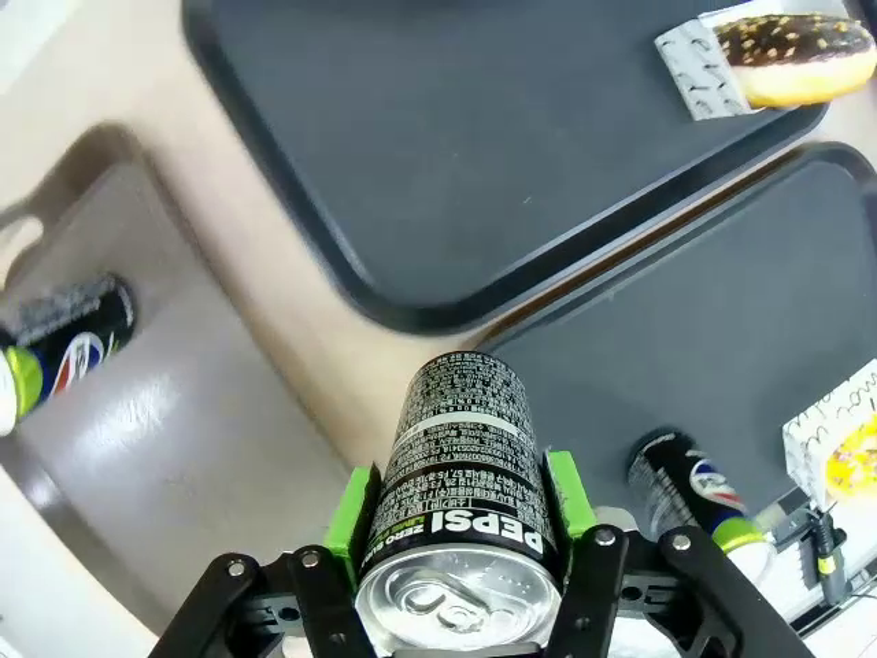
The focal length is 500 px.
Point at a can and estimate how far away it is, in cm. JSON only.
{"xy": [461, 565], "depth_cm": 10.2}
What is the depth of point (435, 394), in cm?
16.9
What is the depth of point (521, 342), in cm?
27.3
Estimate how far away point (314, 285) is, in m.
0.264
